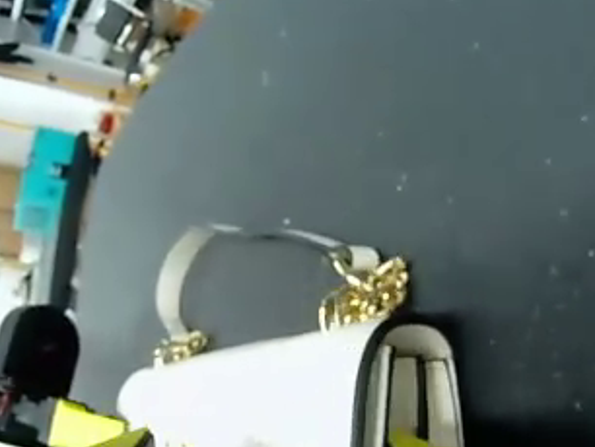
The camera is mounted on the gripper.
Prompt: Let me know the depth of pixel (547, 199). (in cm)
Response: 10.8

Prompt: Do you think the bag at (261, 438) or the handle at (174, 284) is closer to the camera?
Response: bag

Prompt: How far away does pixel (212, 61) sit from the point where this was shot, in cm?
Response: 35.8

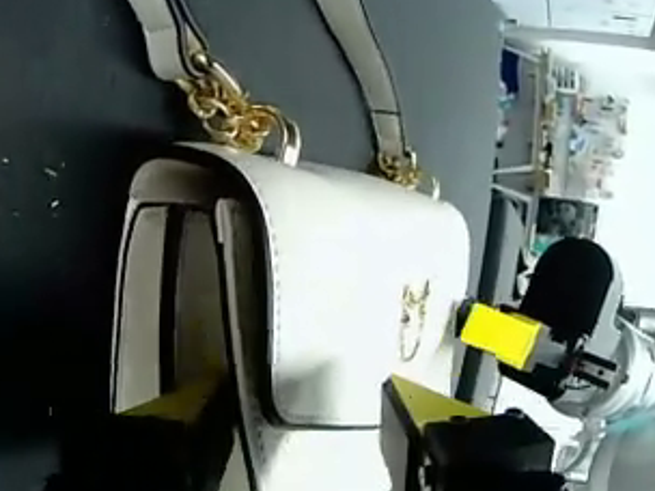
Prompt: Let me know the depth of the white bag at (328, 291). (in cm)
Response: 12.1

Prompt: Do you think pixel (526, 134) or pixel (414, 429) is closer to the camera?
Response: pixel (414, 429)

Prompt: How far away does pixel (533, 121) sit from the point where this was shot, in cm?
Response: 426.8

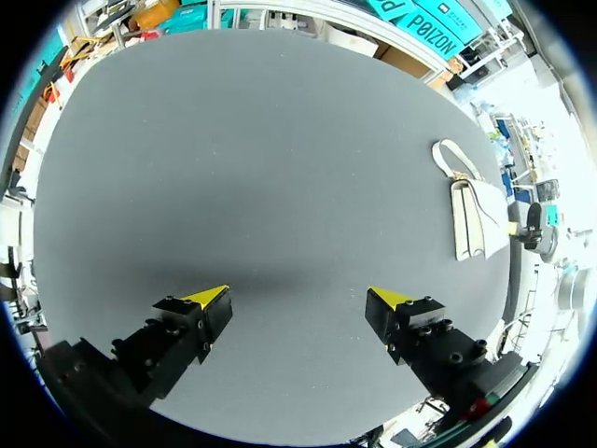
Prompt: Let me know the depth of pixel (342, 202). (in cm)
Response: 20.6

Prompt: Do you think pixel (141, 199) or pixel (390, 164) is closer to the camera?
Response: pixel (141, 199)

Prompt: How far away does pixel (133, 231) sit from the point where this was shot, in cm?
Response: 14.5

